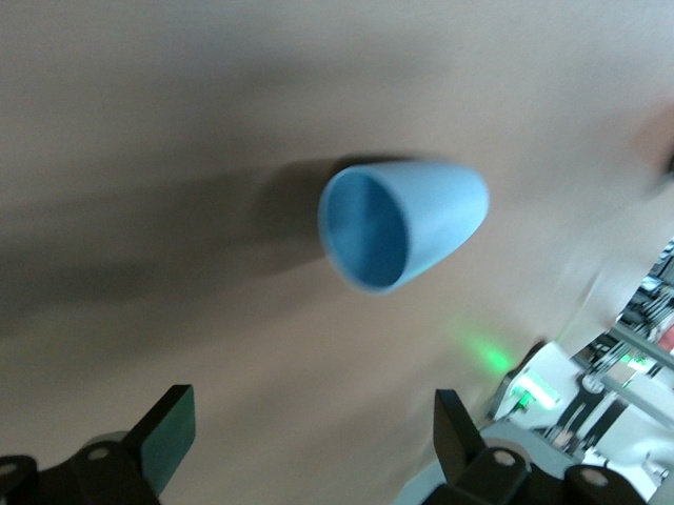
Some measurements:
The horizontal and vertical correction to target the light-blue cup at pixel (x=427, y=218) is 2.4in right and 3.1in up.
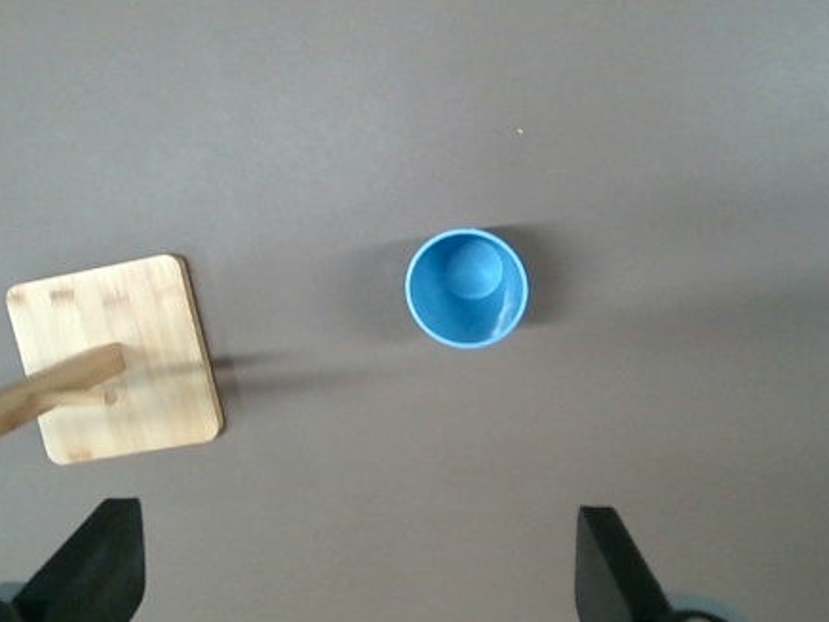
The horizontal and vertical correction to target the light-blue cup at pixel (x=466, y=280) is 2.2in right and 0.6in up.
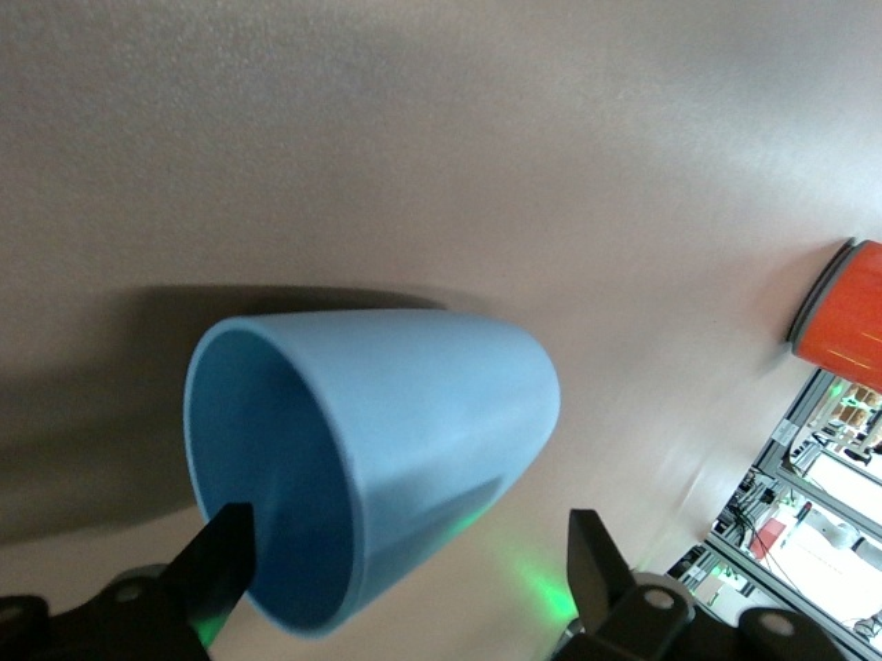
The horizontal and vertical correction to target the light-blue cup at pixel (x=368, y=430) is 0.2in left and 1.8in up.
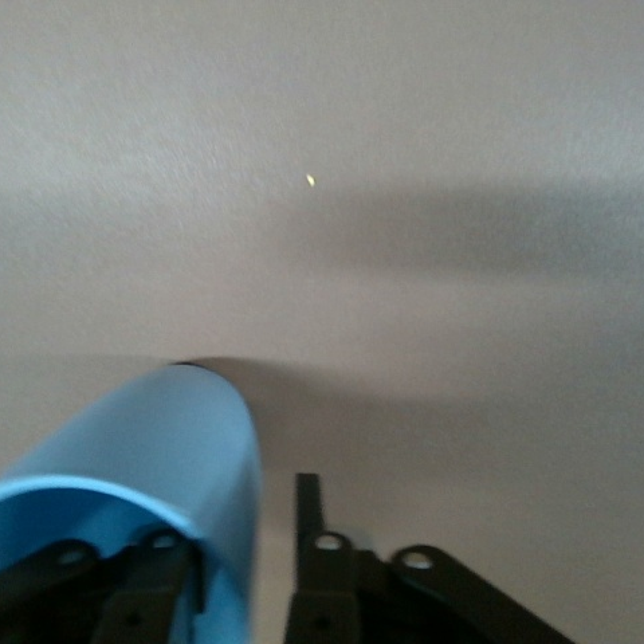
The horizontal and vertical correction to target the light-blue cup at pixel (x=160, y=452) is 0.9in left and 1.3in up.
